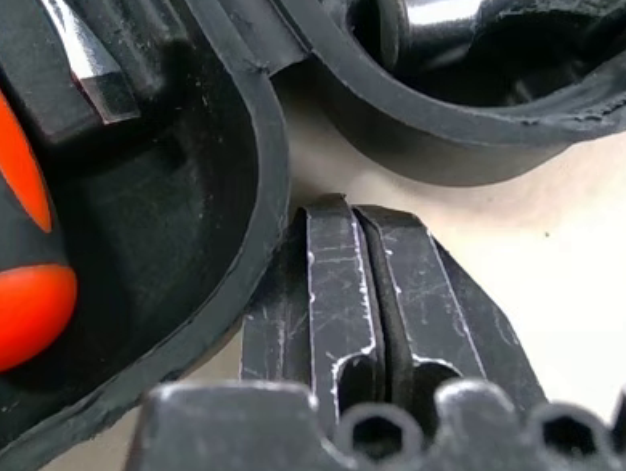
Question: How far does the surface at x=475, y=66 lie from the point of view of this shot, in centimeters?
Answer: 10.6cm

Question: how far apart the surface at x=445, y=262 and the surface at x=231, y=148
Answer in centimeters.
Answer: 3.3cm

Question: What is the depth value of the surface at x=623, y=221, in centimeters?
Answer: 10.8cm

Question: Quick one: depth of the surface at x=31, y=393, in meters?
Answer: 0.096m

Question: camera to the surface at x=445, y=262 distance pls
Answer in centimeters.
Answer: 7.8cm

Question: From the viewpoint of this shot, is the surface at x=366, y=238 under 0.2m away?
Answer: Yes

